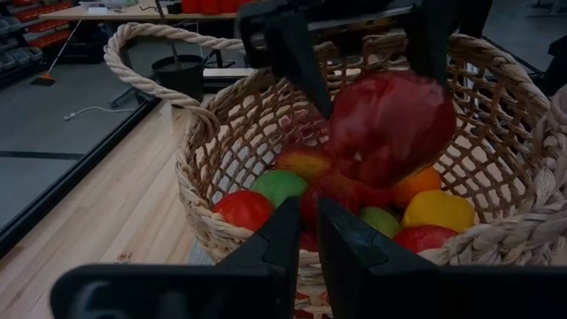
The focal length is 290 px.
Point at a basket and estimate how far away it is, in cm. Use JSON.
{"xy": [500, 165], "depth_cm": 26.7}
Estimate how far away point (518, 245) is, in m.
0.14
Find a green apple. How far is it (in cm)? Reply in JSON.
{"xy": [278, 184], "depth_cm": 32.9}
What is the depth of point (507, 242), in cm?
13.7
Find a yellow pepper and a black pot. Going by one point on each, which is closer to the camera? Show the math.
Yellow pepper: at (438, 208), depth ≈ 30.0 cm
Black pot: at (182, 79), depth ≈ 65.2 cm
Compare the depths: 30.0 < 65.2
Closer to the camera: yellow pepper
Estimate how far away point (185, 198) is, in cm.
18.9
